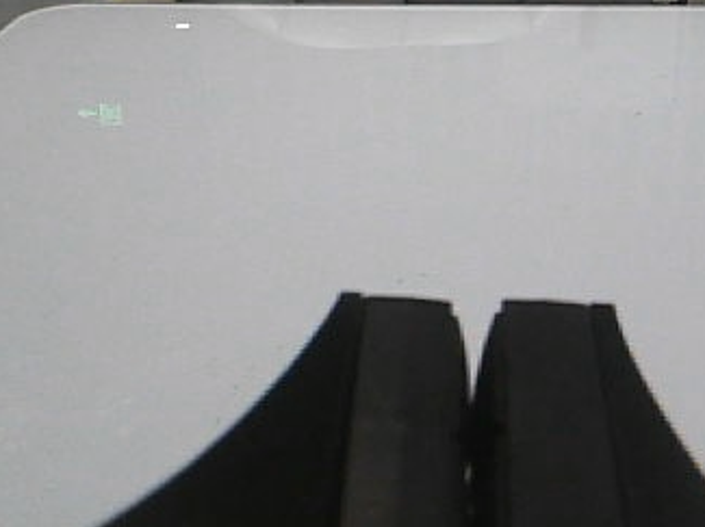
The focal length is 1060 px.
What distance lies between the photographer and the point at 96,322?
1.591ft

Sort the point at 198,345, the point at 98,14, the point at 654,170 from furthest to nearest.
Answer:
1. the point at 98,14
2. the point at 654,170
3. the point at 198,345

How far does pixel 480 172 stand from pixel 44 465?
0.293 meters

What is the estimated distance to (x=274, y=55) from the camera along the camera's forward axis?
79.6cm

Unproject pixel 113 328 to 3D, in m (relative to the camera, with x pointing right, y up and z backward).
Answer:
(-0.101, -0.027, -0.481)

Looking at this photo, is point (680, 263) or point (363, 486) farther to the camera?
point (680, 263)

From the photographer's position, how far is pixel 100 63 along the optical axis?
0.792 metres

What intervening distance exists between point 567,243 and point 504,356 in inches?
17.05

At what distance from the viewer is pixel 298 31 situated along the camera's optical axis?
84.9cm

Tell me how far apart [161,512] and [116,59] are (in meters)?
0.752

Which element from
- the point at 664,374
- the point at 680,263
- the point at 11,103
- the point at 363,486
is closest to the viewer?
the point at 363,486

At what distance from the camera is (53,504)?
38.8cm

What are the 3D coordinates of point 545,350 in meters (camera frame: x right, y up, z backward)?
(0.019, -0.009, -0.104)

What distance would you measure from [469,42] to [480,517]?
2.491 ft

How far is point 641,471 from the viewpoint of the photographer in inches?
3.43

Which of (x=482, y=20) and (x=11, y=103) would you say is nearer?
(x=11, y=103)

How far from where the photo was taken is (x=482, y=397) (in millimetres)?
102

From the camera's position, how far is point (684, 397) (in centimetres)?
41.4

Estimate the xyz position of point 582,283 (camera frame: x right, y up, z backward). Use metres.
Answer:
(0.107, -0.010, -0.493)

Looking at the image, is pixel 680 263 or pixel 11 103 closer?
pixel 680 263

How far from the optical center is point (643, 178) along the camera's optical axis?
586 millimetres

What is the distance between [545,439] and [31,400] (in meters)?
0.377

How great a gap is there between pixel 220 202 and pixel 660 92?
316mm
